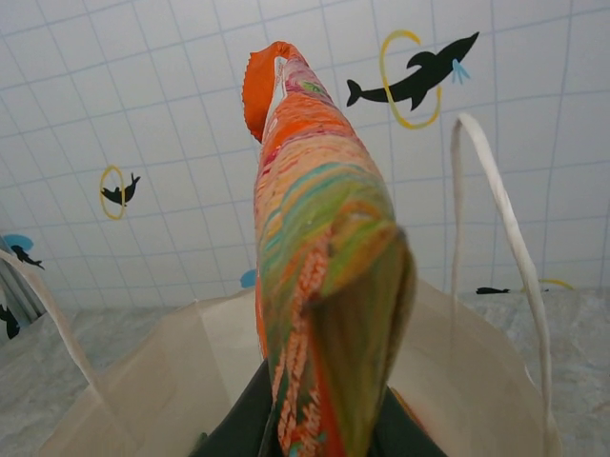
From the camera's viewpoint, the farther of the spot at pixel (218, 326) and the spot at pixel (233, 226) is the spot at pixel (233, 226).
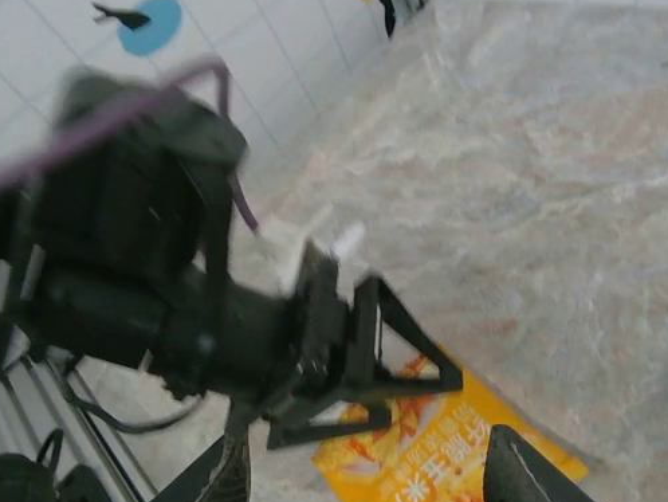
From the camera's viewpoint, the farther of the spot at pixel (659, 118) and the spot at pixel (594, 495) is the spot at pixel (659, 118).
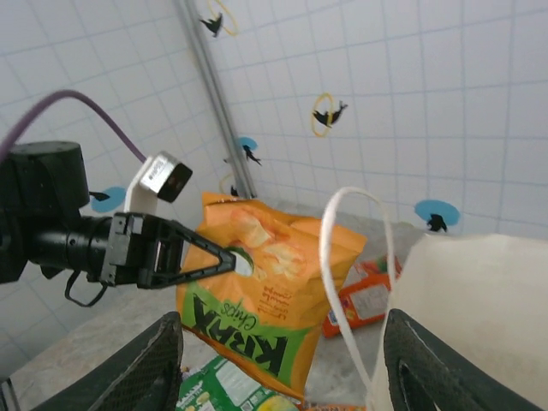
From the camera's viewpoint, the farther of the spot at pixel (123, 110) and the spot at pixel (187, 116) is the spot at pixel (187, 116).
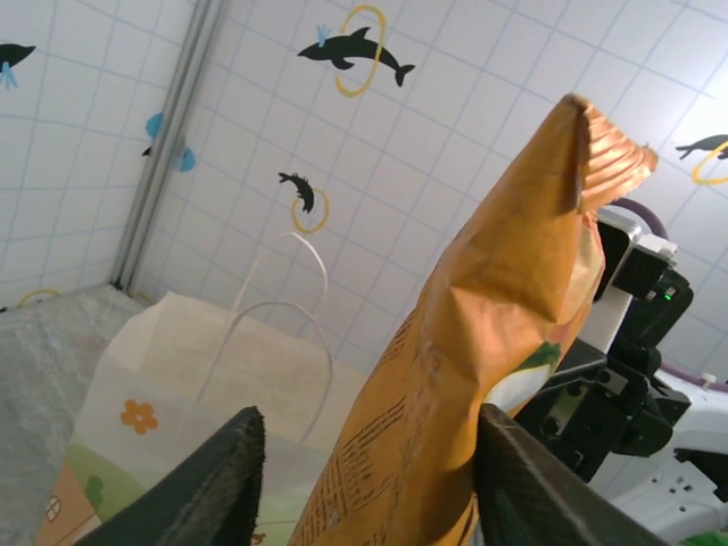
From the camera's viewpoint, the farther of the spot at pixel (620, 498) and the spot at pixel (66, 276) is the spot at pixel (66, 276).
